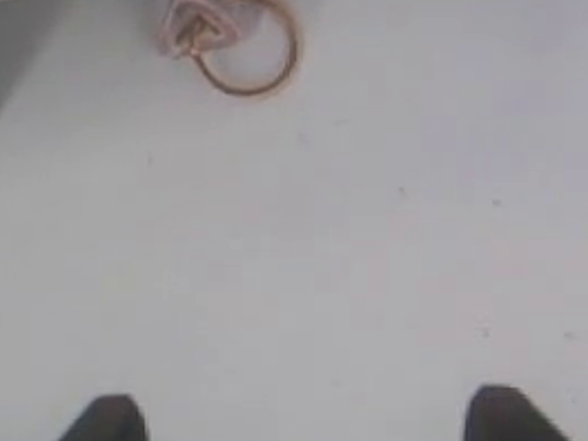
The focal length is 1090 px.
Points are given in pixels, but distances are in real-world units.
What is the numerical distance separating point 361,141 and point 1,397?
4.61 inches

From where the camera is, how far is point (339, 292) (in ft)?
0.944

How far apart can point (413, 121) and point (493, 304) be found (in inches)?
2.08

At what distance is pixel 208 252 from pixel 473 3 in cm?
9.9

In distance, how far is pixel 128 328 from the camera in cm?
28.9

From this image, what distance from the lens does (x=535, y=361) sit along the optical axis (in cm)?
28.2

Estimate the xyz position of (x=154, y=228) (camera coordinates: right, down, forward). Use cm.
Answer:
(-3.7, 0.2, 29.3)

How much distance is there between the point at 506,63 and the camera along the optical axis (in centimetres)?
29.5

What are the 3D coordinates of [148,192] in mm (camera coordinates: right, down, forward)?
(-39, -8, 295)

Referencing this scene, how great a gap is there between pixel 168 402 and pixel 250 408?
0.022 meters

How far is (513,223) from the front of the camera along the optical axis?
288 millimetres

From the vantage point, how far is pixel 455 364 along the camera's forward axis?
0.283 metres

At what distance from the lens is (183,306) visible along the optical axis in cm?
28.9

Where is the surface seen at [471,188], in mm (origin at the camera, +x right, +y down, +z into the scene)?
(47, -9, 290)

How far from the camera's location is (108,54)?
0.302 metres

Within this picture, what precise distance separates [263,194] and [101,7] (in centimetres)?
7.0

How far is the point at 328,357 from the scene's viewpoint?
11.22 inches

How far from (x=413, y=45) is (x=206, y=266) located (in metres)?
0.082
